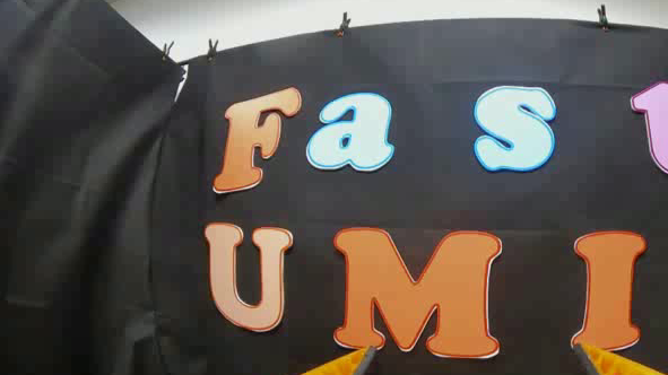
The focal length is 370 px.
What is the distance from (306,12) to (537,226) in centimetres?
190.3

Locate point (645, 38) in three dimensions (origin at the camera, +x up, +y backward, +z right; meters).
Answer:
(0.567, -0.757, 0.896)

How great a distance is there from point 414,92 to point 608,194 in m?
0.596

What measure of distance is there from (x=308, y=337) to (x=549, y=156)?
770 mm

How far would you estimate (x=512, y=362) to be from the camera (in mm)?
625

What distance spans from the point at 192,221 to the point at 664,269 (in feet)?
4.334

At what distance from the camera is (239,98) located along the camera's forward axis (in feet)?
4.133

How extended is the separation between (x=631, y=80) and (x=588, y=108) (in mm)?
199

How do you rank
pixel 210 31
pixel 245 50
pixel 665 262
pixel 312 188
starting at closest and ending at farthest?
pixel 665 262 → pixel 312 188 → pixel 245 50 → pixel 210 31

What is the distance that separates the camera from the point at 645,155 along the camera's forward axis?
2.142 ft

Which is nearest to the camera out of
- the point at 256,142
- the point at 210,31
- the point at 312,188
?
the point at 312,188

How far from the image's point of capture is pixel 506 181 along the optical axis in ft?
2.544

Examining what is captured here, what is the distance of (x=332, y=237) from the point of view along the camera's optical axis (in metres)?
0.896

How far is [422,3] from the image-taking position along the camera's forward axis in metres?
1.774

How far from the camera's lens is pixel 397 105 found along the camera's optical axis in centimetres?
97.2

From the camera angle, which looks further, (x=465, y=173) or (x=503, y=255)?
(x=465, y=173)

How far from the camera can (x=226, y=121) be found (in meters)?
1.237

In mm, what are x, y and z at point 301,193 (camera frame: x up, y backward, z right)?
(-18, -986, -88)

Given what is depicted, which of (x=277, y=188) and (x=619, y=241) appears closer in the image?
(x=619, y=241)

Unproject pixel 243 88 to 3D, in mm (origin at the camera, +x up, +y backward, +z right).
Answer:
(391, -1277, -349)

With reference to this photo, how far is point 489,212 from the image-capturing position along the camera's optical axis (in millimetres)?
765

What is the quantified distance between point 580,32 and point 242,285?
1310mm

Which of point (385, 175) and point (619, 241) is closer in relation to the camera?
point (619, 241)
